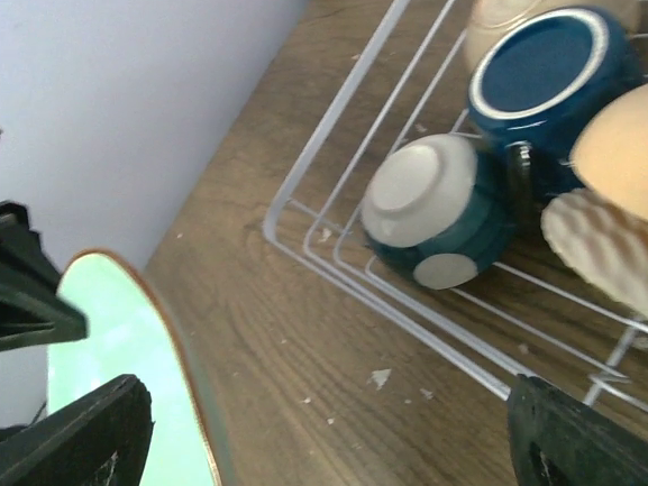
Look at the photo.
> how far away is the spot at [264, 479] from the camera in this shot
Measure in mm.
380 mm, roughly.
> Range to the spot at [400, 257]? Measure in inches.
I'd say 12 in.
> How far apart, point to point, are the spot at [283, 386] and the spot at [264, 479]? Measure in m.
It comes to 0.08 m.
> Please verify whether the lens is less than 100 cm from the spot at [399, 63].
Yes
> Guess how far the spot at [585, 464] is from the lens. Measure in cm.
Roughly 7 cm.
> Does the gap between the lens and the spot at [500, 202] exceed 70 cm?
No
